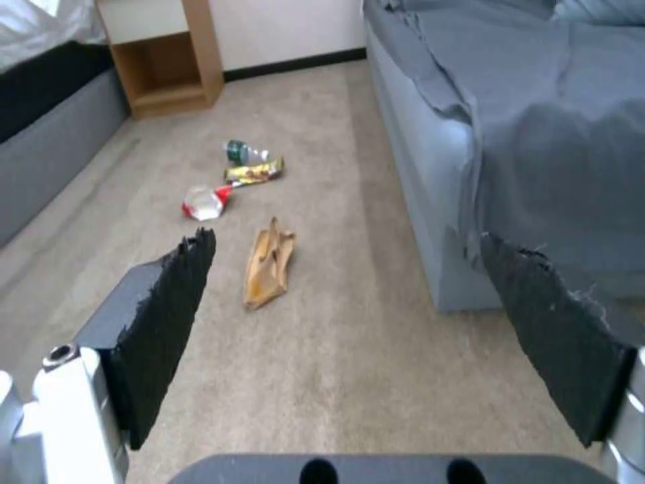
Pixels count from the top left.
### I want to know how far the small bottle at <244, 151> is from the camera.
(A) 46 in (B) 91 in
(A) 46 in

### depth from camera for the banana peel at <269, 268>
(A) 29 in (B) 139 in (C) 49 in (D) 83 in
(A) 29 in

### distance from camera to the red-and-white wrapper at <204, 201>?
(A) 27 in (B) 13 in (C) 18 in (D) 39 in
(D) 39 in

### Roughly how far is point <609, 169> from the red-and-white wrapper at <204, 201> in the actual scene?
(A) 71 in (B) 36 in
(B) 36 in

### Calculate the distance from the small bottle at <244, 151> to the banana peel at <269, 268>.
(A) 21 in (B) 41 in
(A) 21 in

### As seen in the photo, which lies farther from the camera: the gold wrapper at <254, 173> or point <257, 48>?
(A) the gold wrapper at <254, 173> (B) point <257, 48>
(B) point <257, 48>

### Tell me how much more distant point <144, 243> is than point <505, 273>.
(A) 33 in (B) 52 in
(A) 33 in

